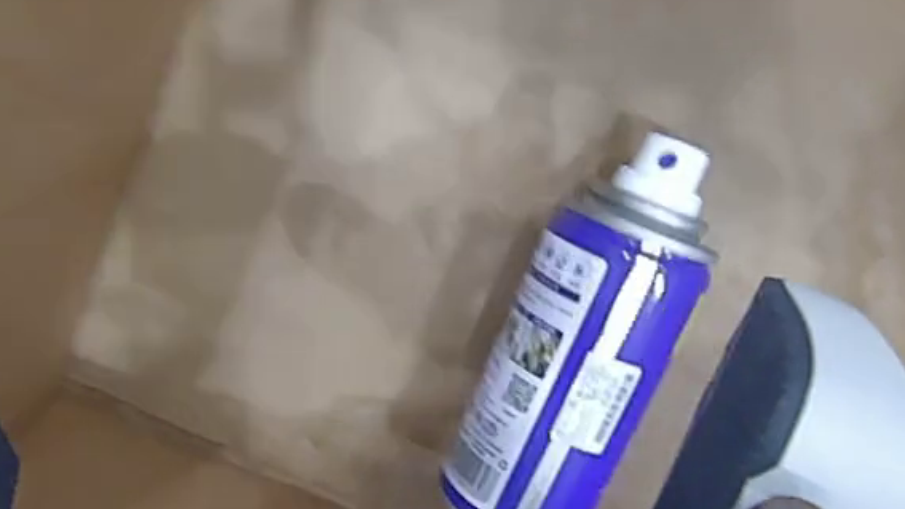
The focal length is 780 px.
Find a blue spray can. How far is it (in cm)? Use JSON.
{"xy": [584, 359], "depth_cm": 19.2}
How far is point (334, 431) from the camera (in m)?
0.249
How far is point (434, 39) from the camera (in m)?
0.217
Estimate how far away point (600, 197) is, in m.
0.196
